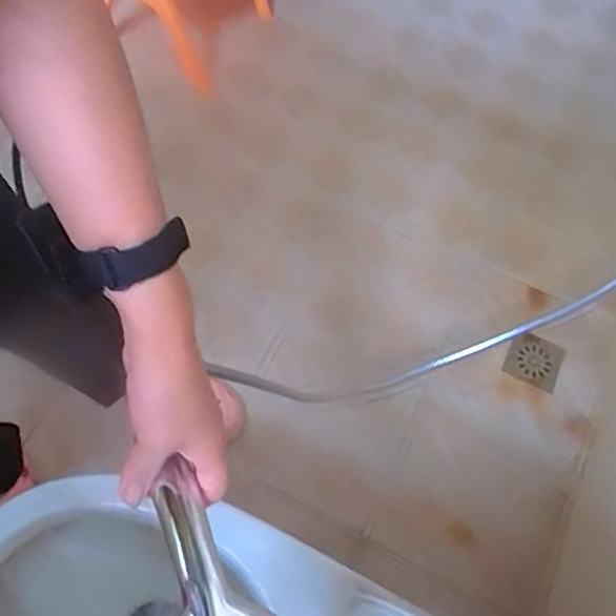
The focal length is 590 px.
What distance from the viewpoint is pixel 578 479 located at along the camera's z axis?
105.1 cm

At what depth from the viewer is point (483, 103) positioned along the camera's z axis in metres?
1.548

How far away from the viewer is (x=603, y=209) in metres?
1.283

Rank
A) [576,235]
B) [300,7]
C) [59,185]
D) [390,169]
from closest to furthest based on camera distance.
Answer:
[59,185], [576,235], [390,169], [300,7]

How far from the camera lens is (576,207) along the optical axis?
1315 mm

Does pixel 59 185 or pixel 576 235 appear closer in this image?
pixel 59 185

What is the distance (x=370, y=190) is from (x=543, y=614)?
0.887m

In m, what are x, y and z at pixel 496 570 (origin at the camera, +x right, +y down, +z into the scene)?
(0.314, 0.436, 0.982)

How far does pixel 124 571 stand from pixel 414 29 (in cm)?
151.8

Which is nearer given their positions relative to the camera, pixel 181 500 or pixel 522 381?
pixel 181 500

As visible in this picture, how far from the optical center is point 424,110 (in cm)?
150.5

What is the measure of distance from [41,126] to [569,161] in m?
1.366

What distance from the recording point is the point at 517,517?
3.405 feet

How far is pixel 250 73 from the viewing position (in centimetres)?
146.1

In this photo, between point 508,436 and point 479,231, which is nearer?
point 508,436

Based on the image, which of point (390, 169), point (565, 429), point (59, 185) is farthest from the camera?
point (390, 169)

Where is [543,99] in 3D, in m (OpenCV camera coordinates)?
(0.613, -0.542, 1.536)

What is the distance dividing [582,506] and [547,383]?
22.9 cm

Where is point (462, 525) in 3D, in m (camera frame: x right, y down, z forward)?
(0.269, 0.380, 1.034)

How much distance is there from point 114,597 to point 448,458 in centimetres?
62.9

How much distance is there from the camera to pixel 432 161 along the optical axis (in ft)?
4.637

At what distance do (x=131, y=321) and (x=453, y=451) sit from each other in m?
0.877

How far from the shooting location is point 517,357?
1.161 metres
